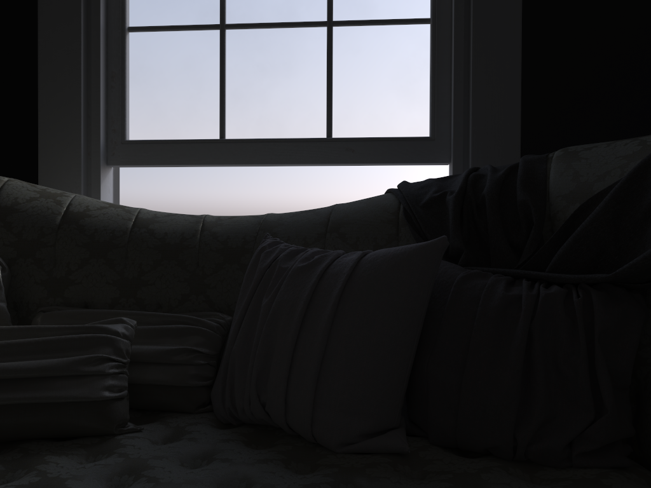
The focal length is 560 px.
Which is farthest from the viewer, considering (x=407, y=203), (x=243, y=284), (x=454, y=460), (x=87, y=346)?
(x=407, y=203)

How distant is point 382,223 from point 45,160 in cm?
143

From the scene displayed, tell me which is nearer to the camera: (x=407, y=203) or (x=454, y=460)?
(x=454, y=460)

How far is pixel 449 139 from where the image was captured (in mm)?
2151

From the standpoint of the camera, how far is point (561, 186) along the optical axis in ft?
4.49

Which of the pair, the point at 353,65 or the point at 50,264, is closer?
the point at 50,264

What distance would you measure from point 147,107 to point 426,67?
1125mm

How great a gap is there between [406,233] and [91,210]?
0.95 meters

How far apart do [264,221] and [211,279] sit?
0.24m

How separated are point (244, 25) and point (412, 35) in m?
0.66

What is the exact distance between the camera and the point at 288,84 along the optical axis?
7.31 feet

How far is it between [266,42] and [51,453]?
1700 mm

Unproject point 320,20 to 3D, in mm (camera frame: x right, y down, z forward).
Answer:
(-21, -922, 2214)

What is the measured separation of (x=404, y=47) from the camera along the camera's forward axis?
219cm

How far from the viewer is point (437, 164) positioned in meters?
2.18

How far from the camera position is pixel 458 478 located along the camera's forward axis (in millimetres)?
984

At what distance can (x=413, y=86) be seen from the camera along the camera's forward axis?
2188 mm

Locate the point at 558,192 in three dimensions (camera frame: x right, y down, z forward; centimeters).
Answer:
(57, -15, 137)

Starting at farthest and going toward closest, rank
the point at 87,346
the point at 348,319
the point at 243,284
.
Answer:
the point at 243,284, the point at 87,346, the point at 348,319

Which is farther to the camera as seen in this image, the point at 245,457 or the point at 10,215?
the point at 10,215

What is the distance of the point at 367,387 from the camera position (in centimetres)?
113

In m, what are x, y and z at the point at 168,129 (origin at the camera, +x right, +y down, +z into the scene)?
(-0.63, -0.51, 2.27)

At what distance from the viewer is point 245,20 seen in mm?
2239
